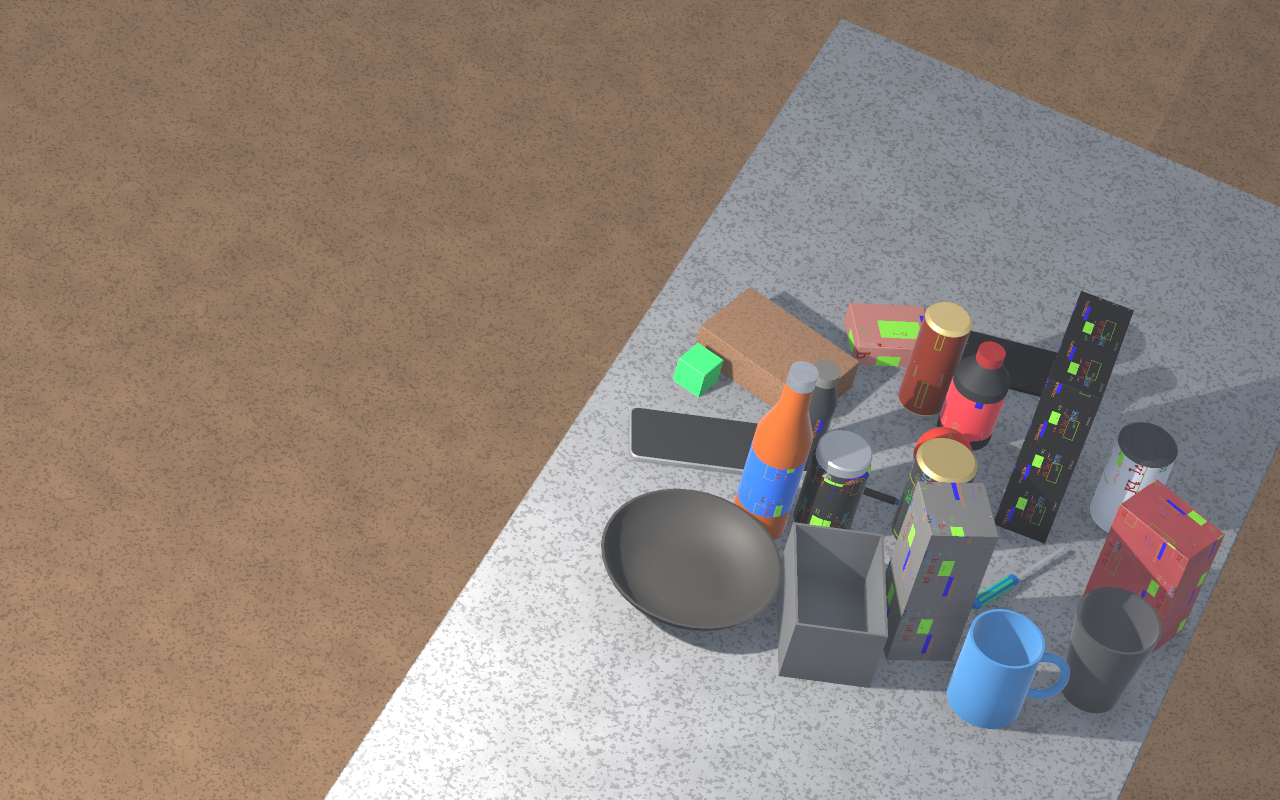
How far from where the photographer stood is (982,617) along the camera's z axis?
3935 mm

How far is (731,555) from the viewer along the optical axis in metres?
4.045

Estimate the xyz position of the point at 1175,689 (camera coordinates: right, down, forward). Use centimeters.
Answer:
(71.7, 38.8, 516.5)

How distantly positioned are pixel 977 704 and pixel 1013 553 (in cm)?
25.5

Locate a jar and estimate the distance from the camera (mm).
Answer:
[834,481], 4026 mm

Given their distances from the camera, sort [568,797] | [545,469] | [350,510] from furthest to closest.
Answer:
[350,510]
[545,469]
[568,797]

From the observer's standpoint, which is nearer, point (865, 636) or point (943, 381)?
point (865, 636)

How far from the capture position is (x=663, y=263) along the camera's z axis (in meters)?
5.551

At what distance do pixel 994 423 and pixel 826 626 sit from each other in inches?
13.92

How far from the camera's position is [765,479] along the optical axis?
401.2cm

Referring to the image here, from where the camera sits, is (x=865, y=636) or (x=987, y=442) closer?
(x=865, y=636)

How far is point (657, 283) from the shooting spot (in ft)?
18.110

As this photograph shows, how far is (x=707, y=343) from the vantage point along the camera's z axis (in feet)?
13.892

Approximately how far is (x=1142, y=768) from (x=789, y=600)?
124.7cm

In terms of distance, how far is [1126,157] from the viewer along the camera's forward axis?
4.627 meters

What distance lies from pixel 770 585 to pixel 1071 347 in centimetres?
40.4

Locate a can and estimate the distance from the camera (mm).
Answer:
[1132,468], 4106 mm

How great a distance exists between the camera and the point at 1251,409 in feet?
14.314

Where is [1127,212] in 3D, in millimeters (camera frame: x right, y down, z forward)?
(576, -222, 4557)
